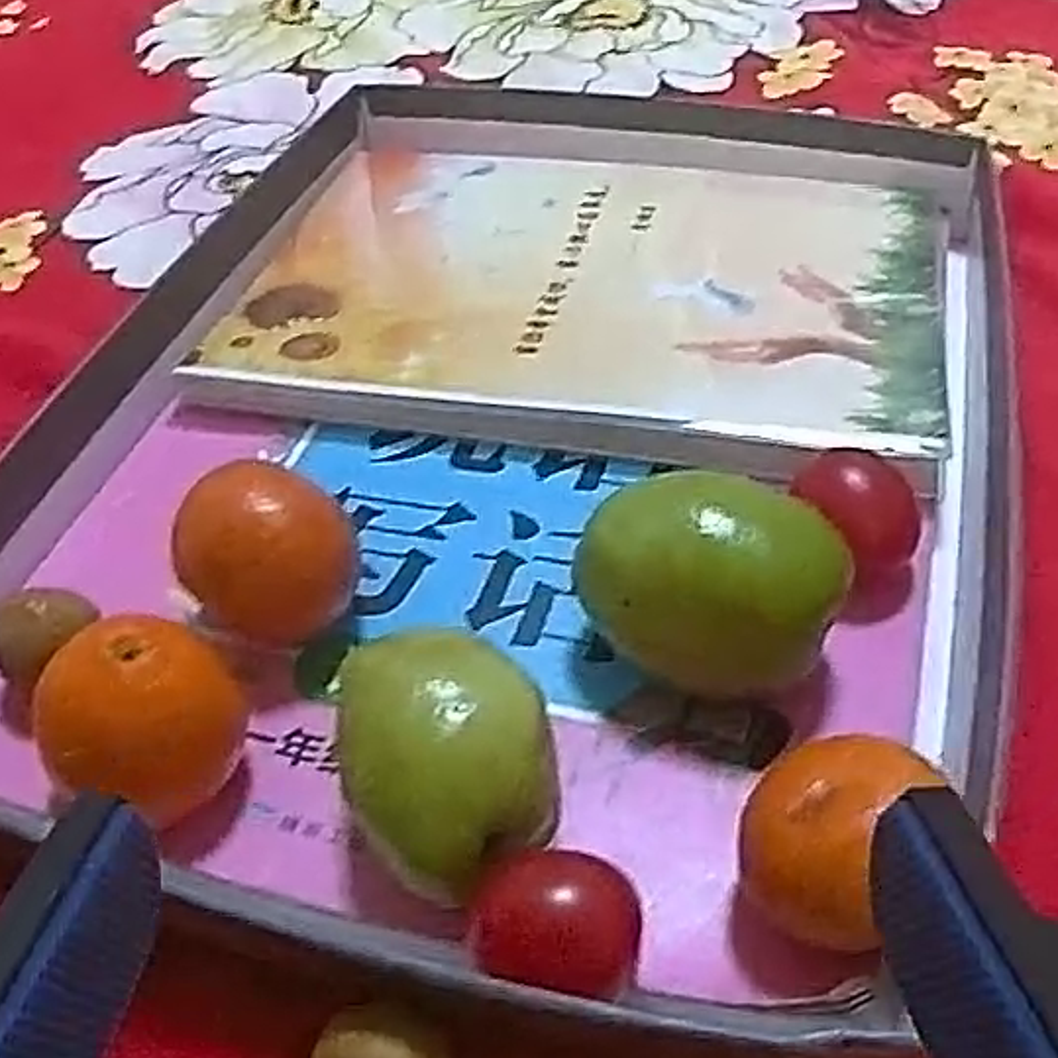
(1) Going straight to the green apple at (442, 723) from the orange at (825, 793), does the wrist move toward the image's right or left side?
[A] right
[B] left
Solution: [B] left
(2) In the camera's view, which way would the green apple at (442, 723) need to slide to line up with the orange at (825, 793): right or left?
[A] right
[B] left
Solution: [A] right
